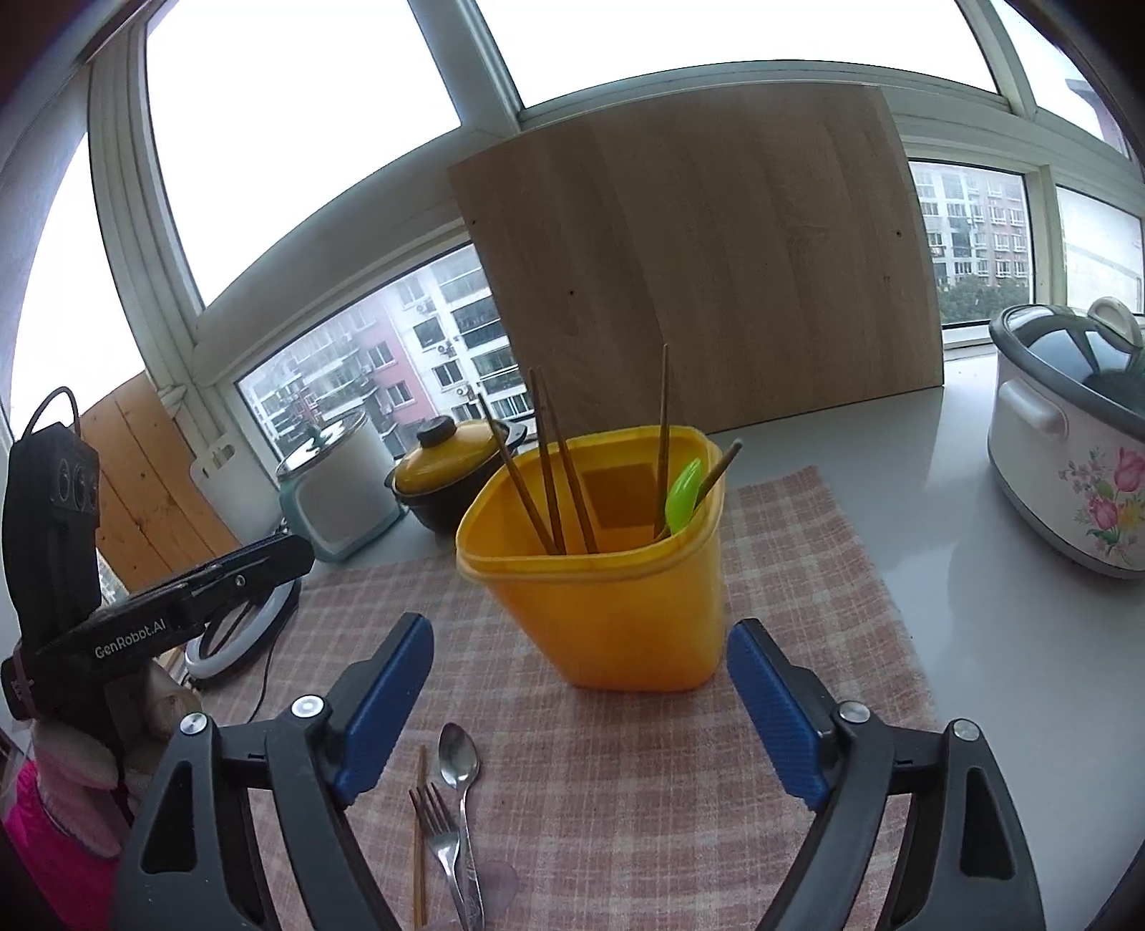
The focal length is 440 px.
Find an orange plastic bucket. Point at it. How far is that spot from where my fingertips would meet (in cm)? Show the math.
Where the fingertips would meet: at (579, 619), depth ≈ 12.9 cm
Orange plastic bucket: at (630, 615), depth ≈ 21.0 cm
Ahead = object depth − fingertip depth = 21.0 − 12.9 = 8.1 cm
Right of the fingertips ≈ 2.6 cm
Down from the fingertips ≈ 2.1 cm
Total distance = √(ahead² + right² + down²) = √(8.1² + 2.6² + 2.1²) = 8.8 cm
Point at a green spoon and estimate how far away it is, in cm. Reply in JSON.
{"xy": [685, 489], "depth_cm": 19.4}
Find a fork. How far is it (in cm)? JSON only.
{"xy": [443, 838], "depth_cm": 21.8}
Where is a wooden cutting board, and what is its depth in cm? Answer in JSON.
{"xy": [745, 228], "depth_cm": 39.1}
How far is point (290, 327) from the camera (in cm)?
56.0
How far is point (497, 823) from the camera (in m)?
0.224
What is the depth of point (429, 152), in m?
0.403
